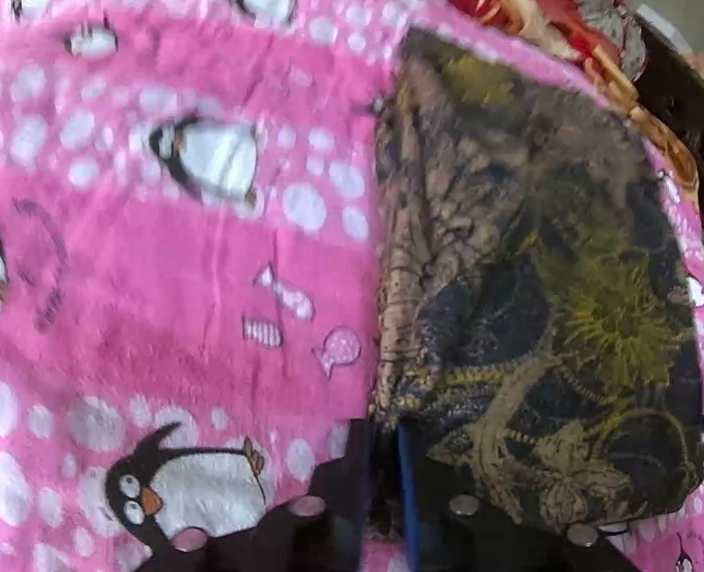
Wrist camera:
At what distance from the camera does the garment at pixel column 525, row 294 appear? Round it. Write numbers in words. Five inches.
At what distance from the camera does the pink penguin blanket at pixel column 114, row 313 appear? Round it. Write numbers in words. Four inches.
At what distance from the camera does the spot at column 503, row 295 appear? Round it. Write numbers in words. Five inches.
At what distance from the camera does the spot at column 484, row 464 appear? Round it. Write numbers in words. Four inches.
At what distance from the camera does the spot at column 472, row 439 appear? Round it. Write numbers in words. Four inches.
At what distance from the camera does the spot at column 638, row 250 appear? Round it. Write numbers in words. Seven inches.
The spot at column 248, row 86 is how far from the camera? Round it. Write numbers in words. Seven inches.
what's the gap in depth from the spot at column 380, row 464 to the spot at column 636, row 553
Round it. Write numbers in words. One inch.
